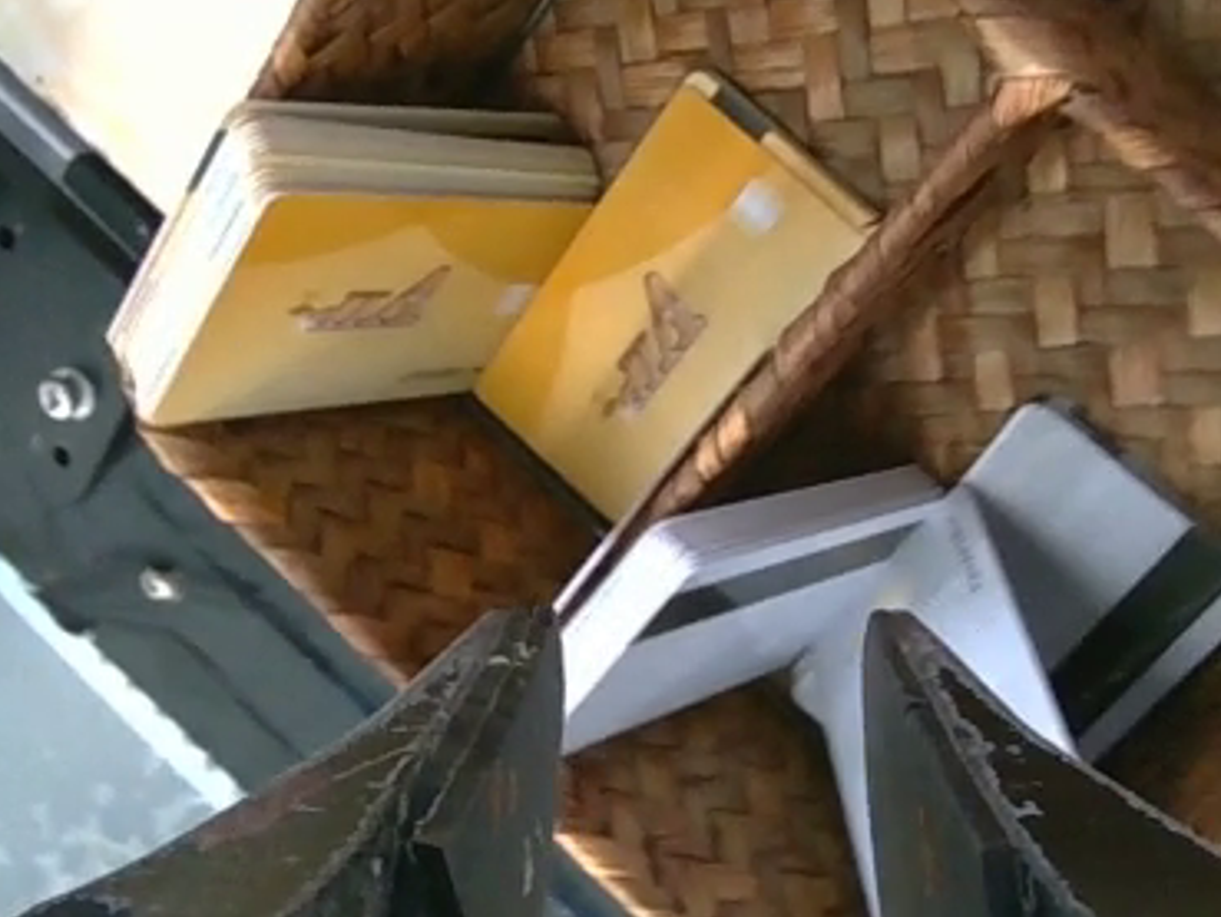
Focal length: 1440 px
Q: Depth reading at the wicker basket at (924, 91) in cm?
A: That's 26.5 cm.
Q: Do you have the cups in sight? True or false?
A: False.
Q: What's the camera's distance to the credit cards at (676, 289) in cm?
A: Roughly 28.9 cm from the viewpoint.
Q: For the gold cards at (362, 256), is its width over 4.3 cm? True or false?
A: True.
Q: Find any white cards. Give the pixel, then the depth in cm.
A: (792, 571), 25.0 cm
